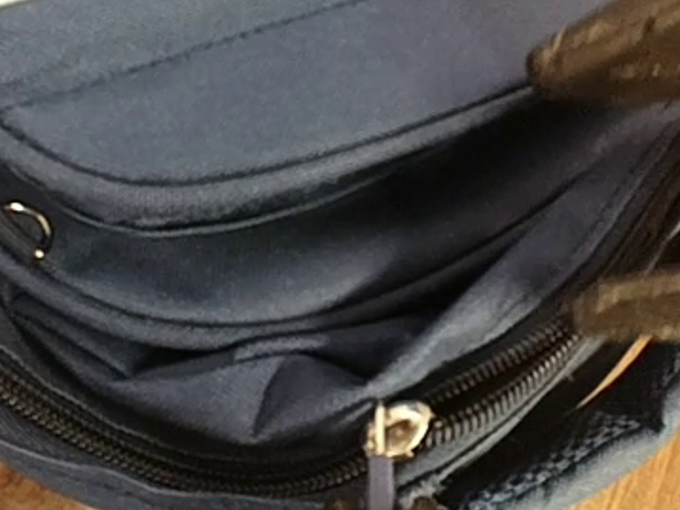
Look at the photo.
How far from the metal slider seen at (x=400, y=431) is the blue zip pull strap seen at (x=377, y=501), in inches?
0.5 in

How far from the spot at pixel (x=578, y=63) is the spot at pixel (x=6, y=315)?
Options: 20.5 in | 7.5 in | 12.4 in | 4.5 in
4.5 in

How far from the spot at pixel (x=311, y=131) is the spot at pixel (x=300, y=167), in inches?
0.3 in

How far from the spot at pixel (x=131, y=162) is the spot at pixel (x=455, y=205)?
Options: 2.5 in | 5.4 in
2.5 in

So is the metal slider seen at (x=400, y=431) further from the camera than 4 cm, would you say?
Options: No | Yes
Yes

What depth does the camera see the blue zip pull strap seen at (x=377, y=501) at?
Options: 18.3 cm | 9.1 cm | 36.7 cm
9.1 cm

